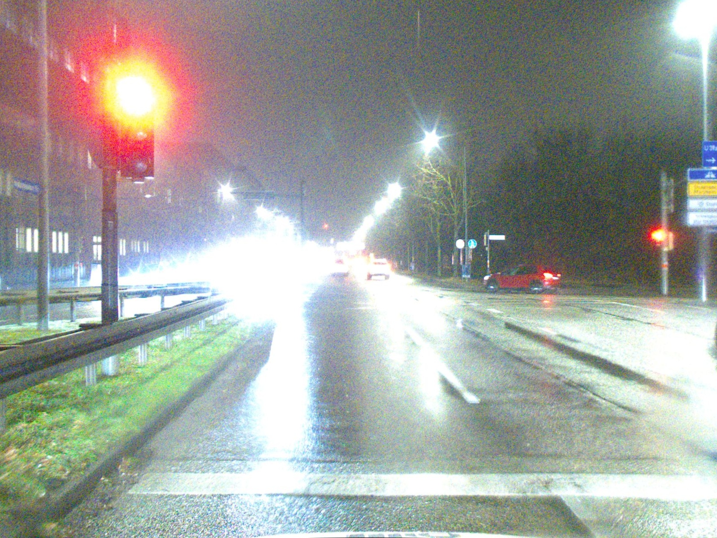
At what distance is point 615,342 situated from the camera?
14.2m

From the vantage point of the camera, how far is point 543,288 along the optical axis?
122ft

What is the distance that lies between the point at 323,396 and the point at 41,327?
7.11 metres

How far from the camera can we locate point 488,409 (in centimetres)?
782

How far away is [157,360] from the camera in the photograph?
970 centimetres

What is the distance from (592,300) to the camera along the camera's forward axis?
1106 inches

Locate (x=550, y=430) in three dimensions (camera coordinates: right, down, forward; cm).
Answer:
(185, 149, 698)

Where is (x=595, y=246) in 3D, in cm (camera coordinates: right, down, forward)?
(1861, -170, 5666)

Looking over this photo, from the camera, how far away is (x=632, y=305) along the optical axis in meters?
24.3

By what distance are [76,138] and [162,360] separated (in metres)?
60.7

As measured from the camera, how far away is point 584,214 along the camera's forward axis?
63249 millimetres

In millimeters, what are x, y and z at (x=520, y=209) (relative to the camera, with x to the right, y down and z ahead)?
(16957, -5971, 75528)

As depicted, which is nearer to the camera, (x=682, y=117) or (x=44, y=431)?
(x=44, y=431)

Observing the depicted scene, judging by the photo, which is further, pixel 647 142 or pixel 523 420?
pixel 647 142

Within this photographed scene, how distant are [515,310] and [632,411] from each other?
14.9 m

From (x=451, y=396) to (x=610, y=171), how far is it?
49979 millimetres

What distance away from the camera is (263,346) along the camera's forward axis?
13.5 m

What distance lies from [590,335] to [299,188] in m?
28.4

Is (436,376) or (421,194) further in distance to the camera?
(421,194)

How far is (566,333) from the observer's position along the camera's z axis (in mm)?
15647

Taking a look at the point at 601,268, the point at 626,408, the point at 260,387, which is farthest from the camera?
the point at 601,268

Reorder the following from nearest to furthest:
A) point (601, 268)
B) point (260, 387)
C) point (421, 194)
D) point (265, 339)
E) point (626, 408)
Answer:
point (626, 408) → point (260, 387) → point (265, 339) → point (601, 268) → point (421, 194)

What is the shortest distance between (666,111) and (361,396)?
856 inches
